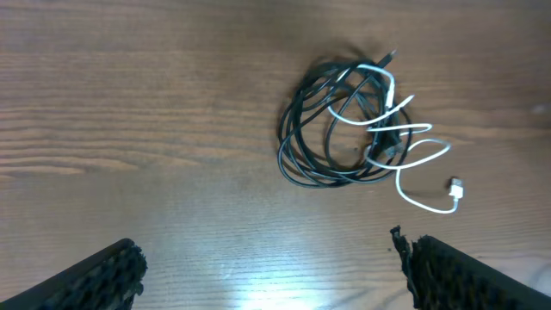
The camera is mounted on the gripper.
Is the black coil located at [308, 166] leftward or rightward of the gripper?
Right
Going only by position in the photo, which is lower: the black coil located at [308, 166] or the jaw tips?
The jaw tips
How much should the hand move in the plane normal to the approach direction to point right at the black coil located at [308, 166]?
Right by 3.9 cm and down by 9.8 cm
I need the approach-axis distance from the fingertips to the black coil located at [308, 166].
24.4 cm
